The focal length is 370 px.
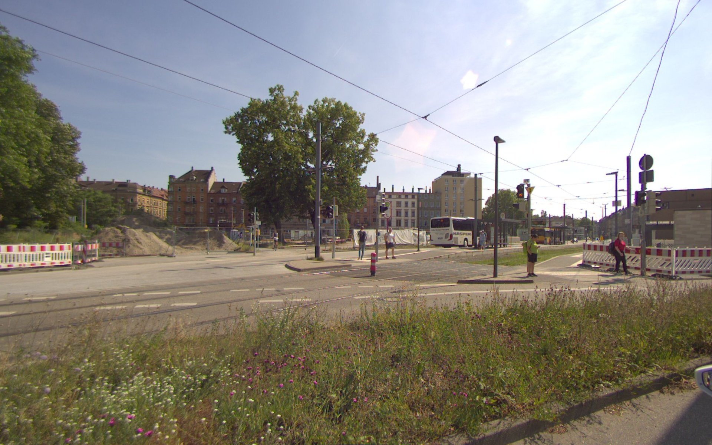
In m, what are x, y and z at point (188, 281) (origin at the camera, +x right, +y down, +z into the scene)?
(-5.06, 1.61, 10.88)

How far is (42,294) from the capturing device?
840 cm

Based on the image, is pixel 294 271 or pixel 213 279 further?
pixel 294 271

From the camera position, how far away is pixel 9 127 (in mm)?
25936

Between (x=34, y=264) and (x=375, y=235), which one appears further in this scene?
(x=375, y=235)

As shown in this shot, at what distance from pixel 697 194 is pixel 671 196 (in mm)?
2576

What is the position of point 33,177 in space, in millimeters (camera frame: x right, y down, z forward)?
(-28896, -4119, 32409)

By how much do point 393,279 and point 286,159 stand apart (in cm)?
3610

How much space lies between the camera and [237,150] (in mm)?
54000

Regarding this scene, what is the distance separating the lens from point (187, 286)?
9.60 m

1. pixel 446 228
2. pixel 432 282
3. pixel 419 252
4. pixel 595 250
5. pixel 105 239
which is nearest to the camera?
pixel 432 282

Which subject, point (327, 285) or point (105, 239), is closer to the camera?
point (327, 285)

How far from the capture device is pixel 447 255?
2393 cm

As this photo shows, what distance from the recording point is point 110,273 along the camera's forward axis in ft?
43.4

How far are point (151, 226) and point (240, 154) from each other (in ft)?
58.2

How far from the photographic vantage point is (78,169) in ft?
124

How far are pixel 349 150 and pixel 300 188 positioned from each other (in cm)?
1106

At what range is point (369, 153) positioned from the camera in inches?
2300

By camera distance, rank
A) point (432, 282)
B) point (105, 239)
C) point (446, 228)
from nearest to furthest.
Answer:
point (432, 282) < point (105, 239) < point (446, 228)

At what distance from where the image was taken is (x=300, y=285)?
1013cm

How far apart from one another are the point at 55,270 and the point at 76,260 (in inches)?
157

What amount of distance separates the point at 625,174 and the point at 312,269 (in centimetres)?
2563

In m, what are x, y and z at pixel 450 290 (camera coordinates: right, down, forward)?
(2.35, 1.60, 9.32)
